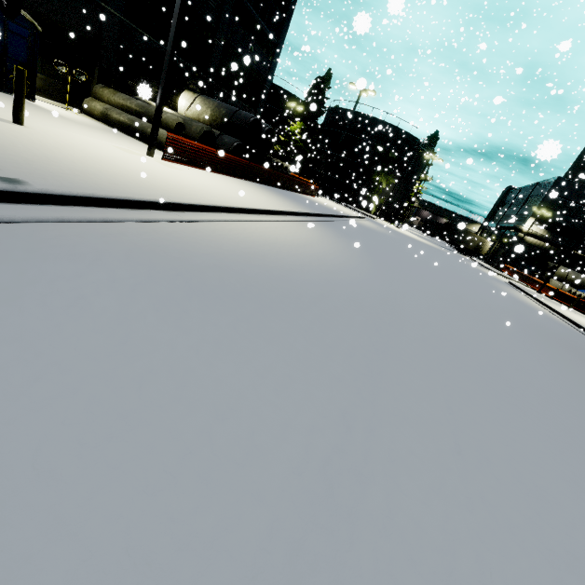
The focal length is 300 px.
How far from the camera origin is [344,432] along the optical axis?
2.52 meters

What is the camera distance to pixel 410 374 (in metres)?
3.92

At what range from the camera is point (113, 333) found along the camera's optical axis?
97.8 inches

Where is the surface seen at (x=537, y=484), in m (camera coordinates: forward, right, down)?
(2.92, 2.38, 1.87)

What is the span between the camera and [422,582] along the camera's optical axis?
170 cm

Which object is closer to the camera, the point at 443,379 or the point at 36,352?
the point at 36,352

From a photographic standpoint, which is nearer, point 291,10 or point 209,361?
point 209,361

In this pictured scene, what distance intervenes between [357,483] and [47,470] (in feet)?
6.10

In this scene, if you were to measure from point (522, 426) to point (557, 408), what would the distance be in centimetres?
180

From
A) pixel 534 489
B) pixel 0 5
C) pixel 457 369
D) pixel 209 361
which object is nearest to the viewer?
pixel 209 361

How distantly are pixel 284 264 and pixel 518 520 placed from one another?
4.90 m

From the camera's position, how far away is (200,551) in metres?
1.43

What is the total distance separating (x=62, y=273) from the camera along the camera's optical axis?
2.96m

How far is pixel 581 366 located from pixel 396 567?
408 inches

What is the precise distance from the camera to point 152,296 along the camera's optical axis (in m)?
3.21

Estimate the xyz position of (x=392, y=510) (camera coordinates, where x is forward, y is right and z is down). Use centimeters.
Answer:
(204, 68, 149)

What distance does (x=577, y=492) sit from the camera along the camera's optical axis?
3.06m

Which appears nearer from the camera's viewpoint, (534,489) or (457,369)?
(534,489)

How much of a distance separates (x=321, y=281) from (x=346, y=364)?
2773 mm

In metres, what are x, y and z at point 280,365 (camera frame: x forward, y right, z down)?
(3.01, -0.12, 0.74)

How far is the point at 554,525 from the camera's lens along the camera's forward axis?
252cm

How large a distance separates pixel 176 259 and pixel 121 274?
101cm

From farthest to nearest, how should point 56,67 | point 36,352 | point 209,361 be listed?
1. point 56,67
2. point 209,361
3. point 36,352
